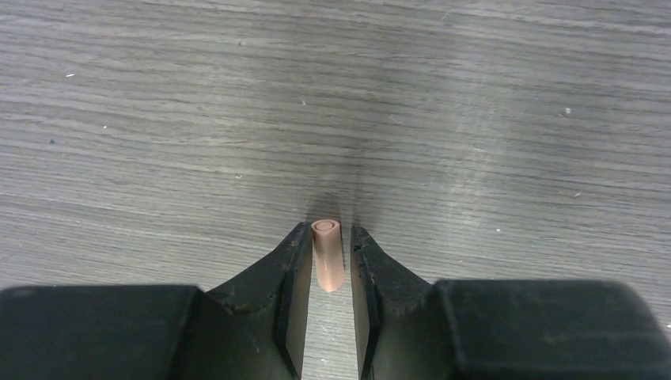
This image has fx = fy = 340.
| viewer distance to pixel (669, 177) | 13 centimeters |
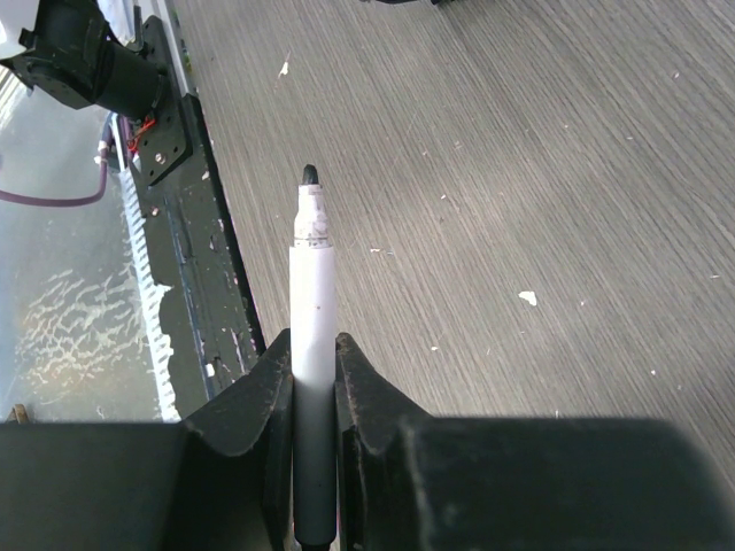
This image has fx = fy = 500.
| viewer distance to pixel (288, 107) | 41 centimeters |
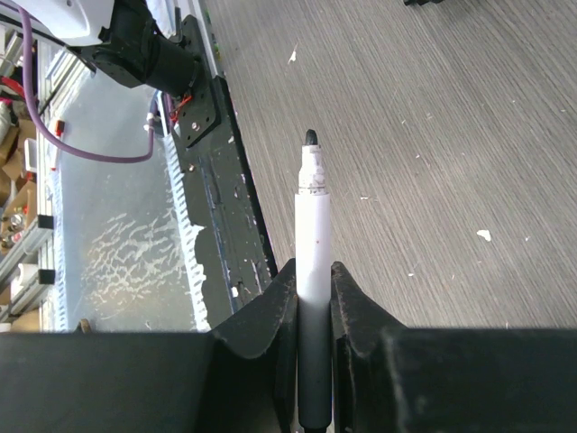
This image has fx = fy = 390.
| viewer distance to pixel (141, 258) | 56 centimeters |
